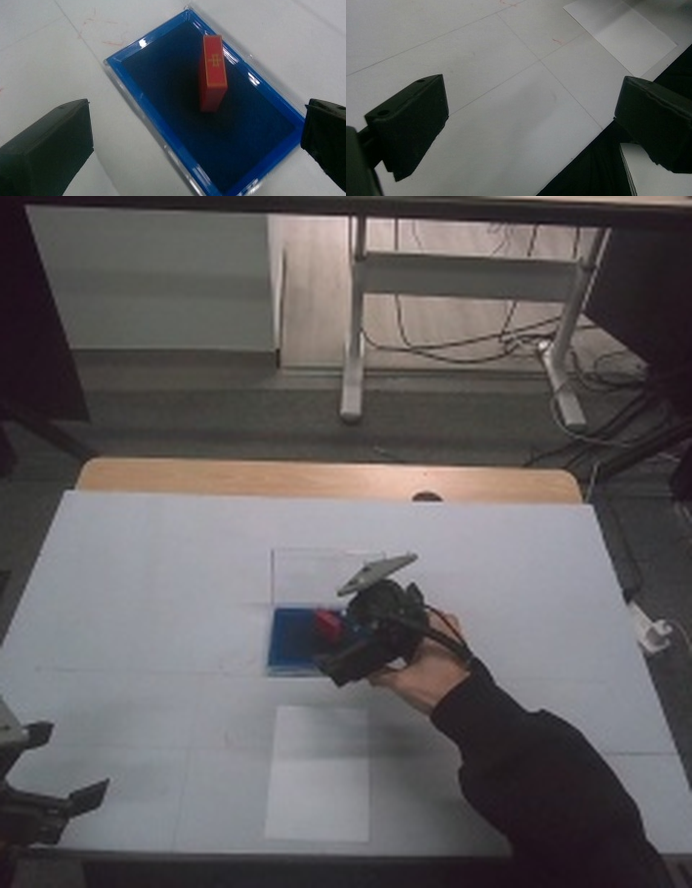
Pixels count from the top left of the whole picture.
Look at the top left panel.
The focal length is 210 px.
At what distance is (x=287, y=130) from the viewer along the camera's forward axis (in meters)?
0.138

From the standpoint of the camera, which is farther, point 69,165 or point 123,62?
point 123,62

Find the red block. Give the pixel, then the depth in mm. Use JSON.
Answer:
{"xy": [213, 73], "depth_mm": 109}

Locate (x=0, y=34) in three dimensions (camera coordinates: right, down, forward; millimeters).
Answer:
(-159, -58, 196)

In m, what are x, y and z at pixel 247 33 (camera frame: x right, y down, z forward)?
(0.066, -0.057, 0.185)

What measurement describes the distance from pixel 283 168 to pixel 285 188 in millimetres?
13

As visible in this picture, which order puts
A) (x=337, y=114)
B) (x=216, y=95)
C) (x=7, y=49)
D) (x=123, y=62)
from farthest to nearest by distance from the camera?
(x=7, y=49)
(x=123, y=62)
(x=216, y=95)
(x=337, y=114)

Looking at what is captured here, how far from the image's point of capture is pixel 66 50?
18.7cm

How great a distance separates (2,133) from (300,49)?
0.248 metres

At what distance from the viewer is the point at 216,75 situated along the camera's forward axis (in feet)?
0.354

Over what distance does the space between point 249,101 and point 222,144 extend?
0.036m

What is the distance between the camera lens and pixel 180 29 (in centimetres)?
17.1

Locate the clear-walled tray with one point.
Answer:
(131, 86)

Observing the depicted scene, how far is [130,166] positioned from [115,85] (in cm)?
6.5

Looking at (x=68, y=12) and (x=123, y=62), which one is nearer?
(x=123, y=62)

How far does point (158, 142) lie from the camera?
0.507ft

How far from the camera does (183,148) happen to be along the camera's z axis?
0.137m

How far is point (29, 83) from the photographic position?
177mm

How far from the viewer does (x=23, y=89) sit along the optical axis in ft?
0.574
